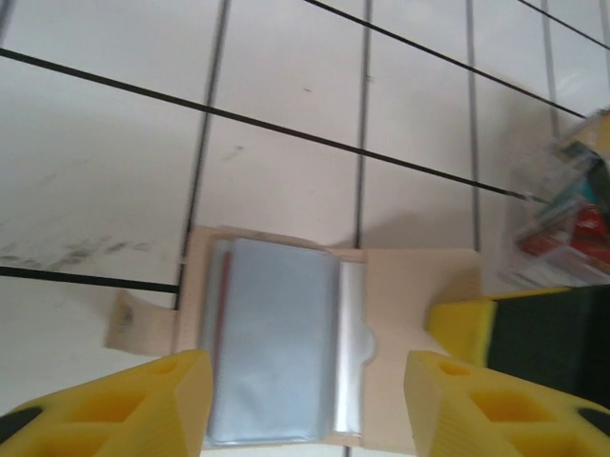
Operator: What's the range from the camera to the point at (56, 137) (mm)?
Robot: 176
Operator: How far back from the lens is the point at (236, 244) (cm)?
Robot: 19.6
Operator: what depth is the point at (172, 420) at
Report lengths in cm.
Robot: 7.0
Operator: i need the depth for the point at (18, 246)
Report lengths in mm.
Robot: 163
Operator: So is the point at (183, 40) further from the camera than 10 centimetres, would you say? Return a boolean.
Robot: True
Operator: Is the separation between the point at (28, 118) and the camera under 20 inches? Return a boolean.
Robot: True
